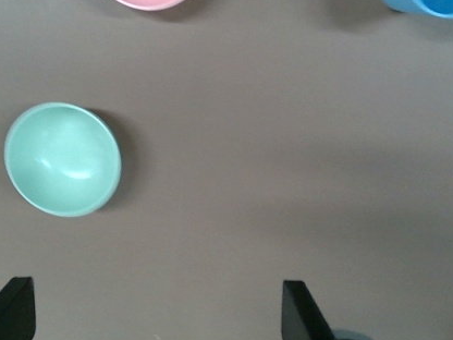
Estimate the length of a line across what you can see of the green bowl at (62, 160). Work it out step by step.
Real size ≈ 13.6 cm
Edges: (62, 104), (62, 216)
Apparent size = 216 - 104 = 112 px
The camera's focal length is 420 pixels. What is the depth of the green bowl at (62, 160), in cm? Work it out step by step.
Depth = focal length × real size / apparent size = 420 × 13.6 / 112 = 51.0 cm
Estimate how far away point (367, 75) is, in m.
0.497
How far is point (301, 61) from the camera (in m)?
0.498
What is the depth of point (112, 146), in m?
0.524
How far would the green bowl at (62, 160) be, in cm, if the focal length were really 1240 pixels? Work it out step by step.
Depth = focal length × real size / apparent size = 1240 × 13.6 / 112 = 150.6 cm
